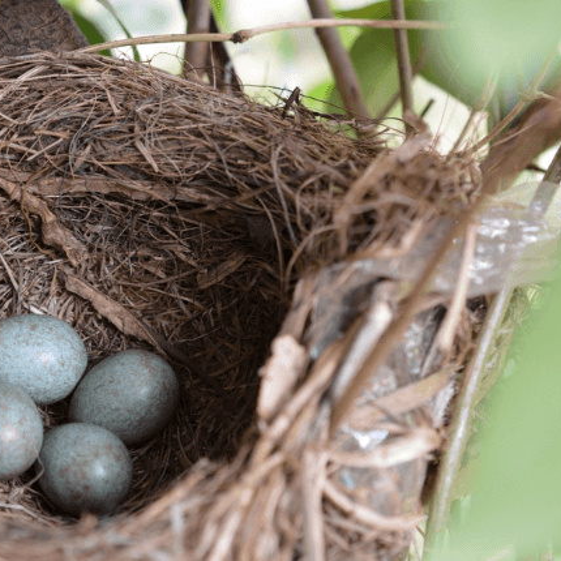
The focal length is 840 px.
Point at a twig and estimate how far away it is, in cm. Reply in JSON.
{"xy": [264, 30], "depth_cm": 18.6}
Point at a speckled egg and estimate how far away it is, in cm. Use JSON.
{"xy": [30, 355], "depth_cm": 22.0}
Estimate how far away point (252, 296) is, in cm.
22.3
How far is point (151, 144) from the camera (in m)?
0.219
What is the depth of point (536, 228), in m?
0.166
